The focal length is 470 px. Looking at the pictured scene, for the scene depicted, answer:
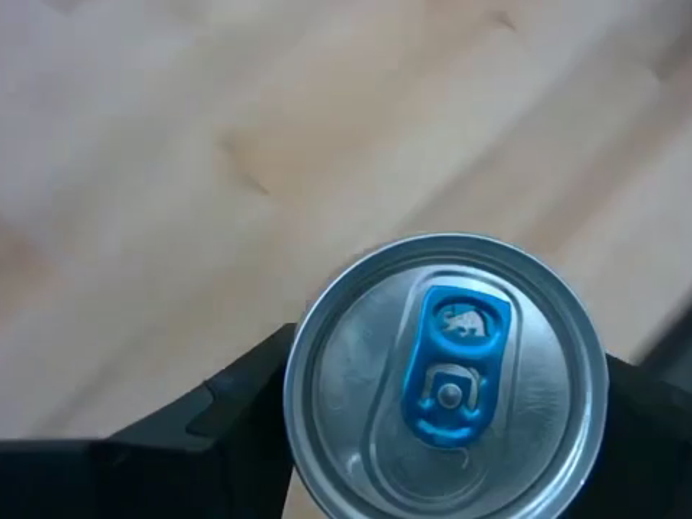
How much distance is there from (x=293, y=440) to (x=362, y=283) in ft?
0.088

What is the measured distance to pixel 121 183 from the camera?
0.740ft

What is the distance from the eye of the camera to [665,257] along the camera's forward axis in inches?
9.74

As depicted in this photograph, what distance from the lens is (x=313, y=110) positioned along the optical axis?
0.770 feet

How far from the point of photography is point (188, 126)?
229mm

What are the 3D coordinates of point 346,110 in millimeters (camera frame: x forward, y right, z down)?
(236, 1, -75)

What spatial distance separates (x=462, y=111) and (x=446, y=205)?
5.0 centimetres

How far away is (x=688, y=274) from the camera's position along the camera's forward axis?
0.814ft

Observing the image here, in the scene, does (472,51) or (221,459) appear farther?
(472,51)

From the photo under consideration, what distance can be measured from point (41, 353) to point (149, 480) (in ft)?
0.716

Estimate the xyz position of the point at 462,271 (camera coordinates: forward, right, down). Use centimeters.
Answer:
(7.8, 2.0, 0.2)

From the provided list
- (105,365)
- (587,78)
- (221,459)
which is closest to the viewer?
(221,459)

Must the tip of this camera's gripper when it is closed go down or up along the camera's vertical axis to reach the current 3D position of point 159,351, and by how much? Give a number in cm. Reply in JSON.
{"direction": "down", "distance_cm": 2.3}

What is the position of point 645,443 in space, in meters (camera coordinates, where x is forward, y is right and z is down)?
(0.061, 0.041, 0.025)

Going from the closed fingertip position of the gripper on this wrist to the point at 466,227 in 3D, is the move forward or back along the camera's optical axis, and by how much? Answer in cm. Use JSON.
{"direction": "forward", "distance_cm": 13.1}

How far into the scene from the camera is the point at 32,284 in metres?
0.221

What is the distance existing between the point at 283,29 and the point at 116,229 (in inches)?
4.97

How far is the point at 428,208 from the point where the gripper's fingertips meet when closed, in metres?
0.140

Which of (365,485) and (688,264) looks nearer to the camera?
(365,485)

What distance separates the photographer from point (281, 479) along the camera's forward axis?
78mm

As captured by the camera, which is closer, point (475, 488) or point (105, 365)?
point (475, 488)

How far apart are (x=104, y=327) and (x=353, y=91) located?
0.541 ft

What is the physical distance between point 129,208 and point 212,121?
0.057m

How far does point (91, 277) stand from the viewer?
8.79 inches

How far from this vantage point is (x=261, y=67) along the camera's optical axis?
0.233 meters

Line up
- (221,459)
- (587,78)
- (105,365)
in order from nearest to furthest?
(221,459)
(105,365)
(587,78)

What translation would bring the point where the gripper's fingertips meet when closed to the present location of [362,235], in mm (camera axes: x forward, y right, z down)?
(126, -9, -32)
